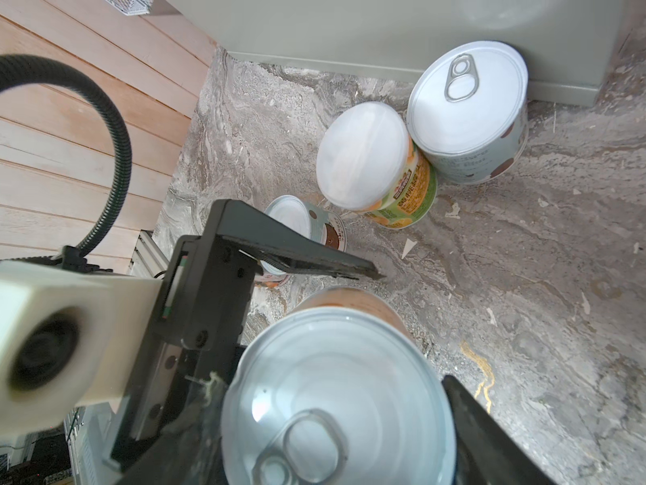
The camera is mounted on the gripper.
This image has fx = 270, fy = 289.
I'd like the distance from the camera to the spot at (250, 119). Roughly 445 millimeters.
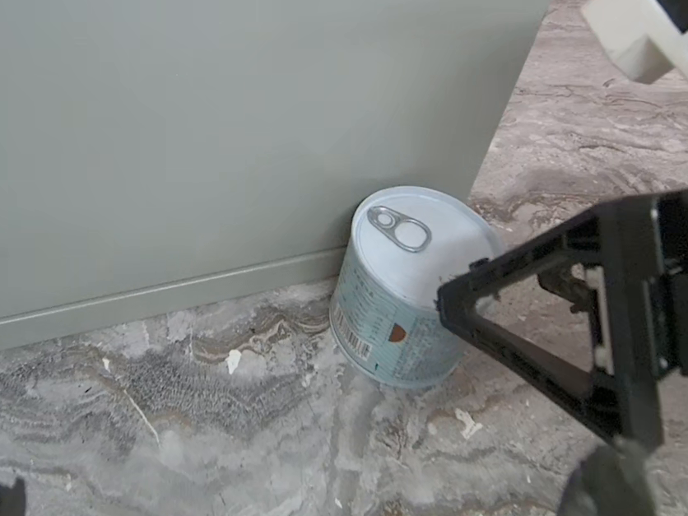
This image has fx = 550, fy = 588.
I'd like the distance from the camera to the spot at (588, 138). Roughly 484 millimeters.
